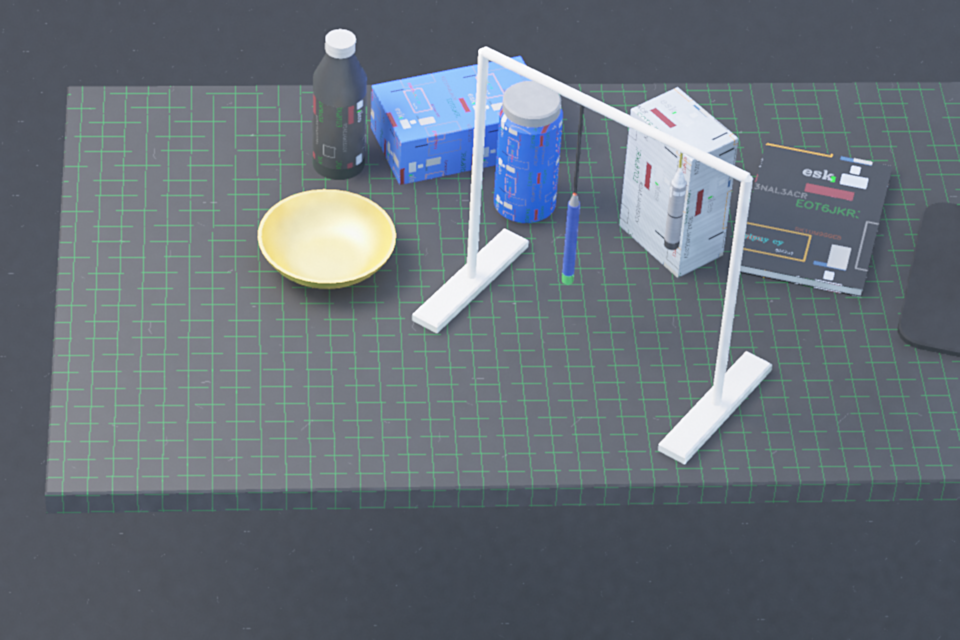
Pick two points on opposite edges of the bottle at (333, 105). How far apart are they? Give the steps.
Actual span ≈ 5.3 cm
Edges: (313, 105), (365, 105)
Span in the image = 365 - 313 = 52 px
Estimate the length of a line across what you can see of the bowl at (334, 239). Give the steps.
Actual span ≈ 13.7 cm
Edges: (259, 239), (394, 239)
Span in the image = 394 - 259 = 135 px
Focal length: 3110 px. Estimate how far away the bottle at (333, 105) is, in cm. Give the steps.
Distance from the camera = focal length · actual span / span in the image = 3110 · 5.3 / 52 = 317.0 cm
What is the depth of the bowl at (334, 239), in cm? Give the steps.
Distance from the camera = focal length · actual span / span in the image = 3110 · 13.7 / 135 = 315.6 cm
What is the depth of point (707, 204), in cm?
312.0
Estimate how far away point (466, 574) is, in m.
3.815
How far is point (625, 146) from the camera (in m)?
3.311
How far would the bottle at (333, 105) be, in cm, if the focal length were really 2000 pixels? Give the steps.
Distance from the camera = focal length · actual span / span in the image = 2000 · 5.3 / 52 = 203.8 cm
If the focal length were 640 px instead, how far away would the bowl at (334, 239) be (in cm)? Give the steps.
Distance from the camera = focal length · actual span / span in the image = 640 · 13.7 / 135 = 64.9 cm
